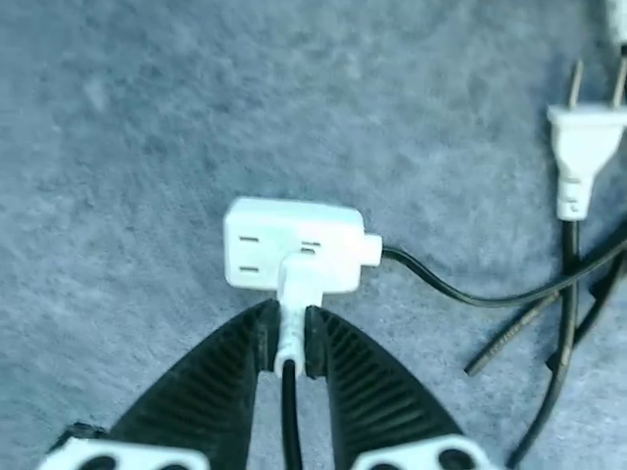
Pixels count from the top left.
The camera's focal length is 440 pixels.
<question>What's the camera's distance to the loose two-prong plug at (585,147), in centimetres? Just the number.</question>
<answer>14.1</answer>
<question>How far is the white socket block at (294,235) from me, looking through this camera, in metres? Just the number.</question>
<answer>0.149</answer>
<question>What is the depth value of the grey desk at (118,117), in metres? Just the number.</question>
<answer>0.157</answer>
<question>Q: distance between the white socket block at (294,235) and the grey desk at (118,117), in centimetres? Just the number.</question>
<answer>7.6</answer>
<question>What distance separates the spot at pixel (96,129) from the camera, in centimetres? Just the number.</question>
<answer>16.0</answer>
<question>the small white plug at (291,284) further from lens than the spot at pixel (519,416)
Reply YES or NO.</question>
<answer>NO</answer>
